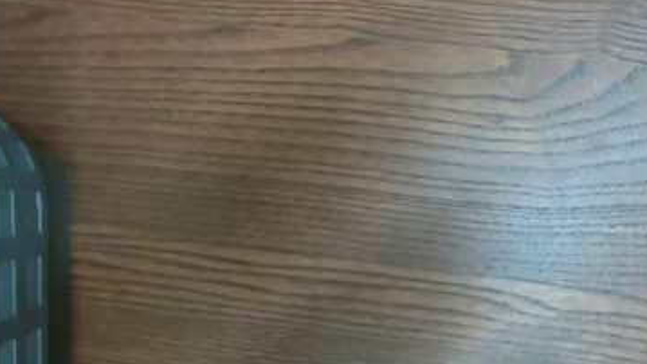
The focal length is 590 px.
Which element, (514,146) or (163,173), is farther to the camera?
(163,173)

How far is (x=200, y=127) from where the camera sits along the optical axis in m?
0.338

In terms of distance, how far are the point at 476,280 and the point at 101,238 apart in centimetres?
21.3

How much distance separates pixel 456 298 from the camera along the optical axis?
1.017 ft

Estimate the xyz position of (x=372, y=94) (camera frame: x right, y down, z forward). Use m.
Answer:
(0.027, -0.047, 0.322)

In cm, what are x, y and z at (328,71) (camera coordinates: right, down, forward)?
(0.4, -6.0, 32.7)

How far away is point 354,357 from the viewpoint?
1.046 ft

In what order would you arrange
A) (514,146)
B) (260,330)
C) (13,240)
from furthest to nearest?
(260,330)
(514,146)
(13,240)

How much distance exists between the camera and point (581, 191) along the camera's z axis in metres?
0.300

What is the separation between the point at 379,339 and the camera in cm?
31.7

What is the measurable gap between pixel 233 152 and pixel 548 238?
17.9cm

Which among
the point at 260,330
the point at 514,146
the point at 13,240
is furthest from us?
the point at 260,330

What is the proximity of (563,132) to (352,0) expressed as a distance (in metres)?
0.135

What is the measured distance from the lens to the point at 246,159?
0.333m

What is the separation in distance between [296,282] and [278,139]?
7.9 centimetres

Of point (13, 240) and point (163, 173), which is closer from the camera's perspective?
point (13, 240)

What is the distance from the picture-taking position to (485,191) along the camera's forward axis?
0.309 meters

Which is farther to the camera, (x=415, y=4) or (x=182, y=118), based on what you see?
(x=182, y=118)

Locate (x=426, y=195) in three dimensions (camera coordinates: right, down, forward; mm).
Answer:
(56, 7, 315)

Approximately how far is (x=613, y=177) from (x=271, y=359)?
0.694 ft

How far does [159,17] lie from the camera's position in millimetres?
345

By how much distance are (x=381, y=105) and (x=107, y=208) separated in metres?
0.167

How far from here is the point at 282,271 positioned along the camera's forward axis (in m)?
0.327
